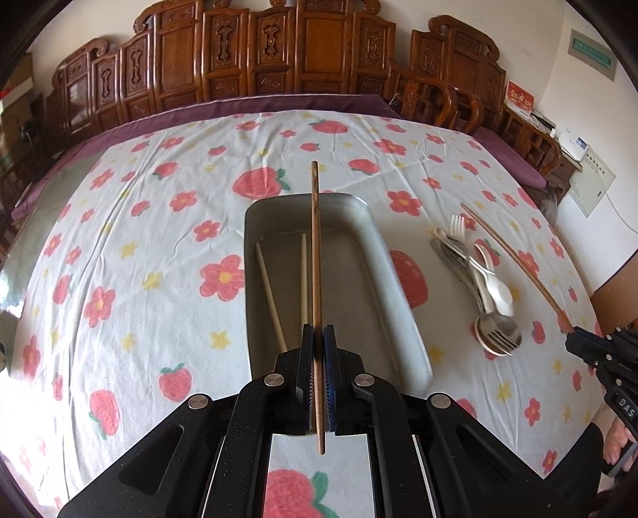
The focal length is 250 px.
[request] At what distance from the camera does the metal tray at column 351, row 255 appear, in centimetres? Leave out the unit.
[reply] 26.7
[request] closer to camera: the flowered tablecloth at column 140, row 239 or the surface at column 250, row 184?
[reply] flowered tablecloth at column 140, row 239
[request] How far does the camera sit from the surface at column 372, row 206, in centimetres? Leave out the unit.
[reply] 32.0
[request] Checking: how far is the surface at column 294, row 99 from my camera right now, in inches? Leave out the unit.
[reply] 33.7
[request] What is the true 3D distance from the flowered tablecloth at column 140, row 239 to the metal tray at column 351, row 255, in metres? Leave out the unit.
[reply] 0.273
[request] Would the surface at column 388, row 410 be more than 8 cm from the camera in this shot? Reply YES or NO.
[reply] NO
